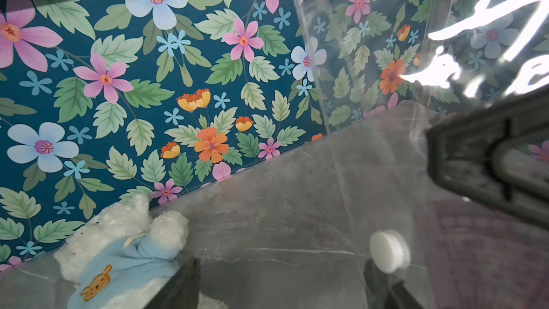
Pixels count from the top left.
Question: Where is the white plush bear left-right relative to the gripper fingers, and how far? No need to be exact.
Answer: 217 mm left

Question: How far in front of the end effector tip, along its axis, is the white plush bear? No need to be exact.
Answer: 141 mm

